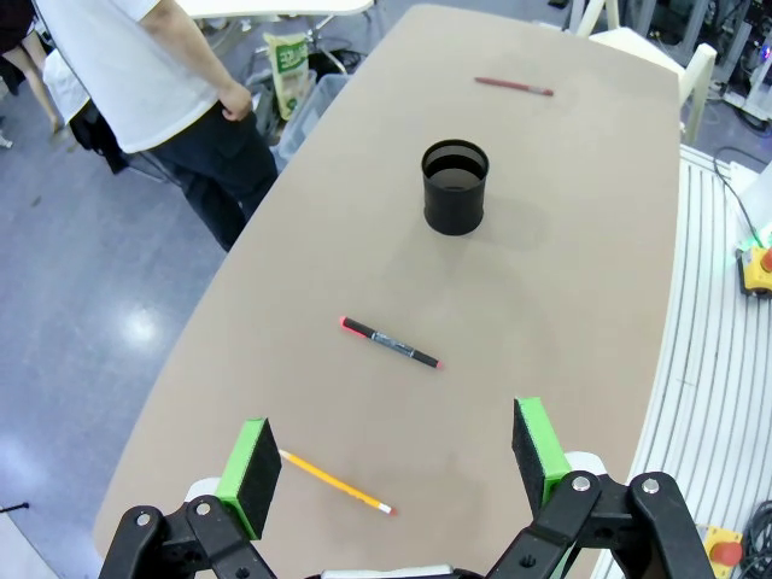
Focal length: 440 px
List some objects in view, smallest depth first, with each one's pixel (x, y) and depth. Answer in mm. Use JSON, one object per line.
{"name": "black cylindrical cup", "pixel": [455, 171], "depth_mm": 555}
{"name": "white table", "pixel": [709, 414], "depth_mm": 558}
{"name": "white chair", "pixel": [694, 80], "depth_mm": 837}
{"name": "green and white bag", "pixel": [288, 54], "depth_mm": 1713}
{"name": "clear plastic bin", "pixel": [304, 120], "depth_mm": 1862}

